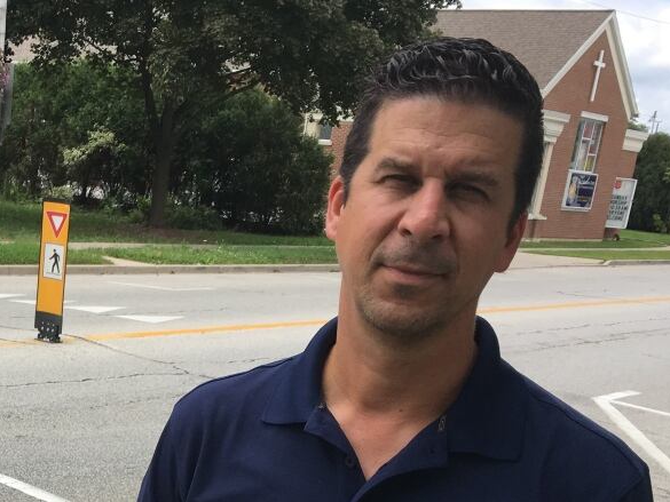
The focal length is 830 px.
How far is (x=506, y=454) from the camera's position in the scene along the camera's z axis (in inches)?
57.0

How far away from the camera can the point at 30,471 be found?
4.89 meters

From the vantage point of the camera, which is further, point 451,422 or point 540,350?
point 540,350

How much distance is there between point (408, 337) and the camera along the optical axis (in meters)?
1.54

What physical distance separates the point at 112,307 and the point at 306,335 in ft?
9.01

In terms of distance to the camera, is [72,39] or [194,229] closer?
[72,39]

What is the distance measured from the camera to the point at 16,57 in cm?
3899

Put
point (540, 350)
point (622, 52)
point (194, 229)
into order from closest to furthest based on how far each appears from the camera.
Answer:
point (540, 350) → point (194, 229) → point (622, 52)

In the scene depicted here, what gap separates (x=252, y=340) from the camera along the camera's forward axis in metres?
9.43

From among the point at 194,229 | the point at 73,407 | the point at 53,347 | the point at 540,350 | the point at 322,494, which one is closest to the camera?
the point at 322,494

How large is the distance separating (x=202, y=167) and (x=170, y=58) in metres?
8.85

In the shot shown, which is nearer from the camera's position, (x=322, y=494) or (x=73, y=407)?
(x=322, y=494)

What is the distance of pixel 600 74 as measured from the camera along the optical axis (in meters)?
33.9

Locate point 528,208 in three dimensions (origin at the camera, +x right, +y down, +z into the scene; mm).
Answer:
(403, -88, 1725)

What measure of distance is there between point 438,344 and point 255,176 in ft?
81.2

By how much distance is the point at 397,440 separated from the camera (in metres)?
1.57

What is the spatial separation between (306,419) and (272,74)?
19.1 metres

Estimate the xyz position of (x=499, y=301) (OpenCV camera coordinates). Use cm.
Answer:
(299, 91, 1501)

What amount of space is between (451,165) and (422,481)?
57 centimetres

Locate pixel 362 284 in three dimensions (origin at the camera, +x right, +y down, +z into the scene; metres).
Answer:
(0.05, 0.06, 1.55)

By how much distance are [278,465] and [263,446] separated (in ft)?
0.18

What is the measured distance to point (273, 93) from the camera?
838 inches

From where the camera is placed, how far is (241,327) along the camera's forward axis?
10.2 m
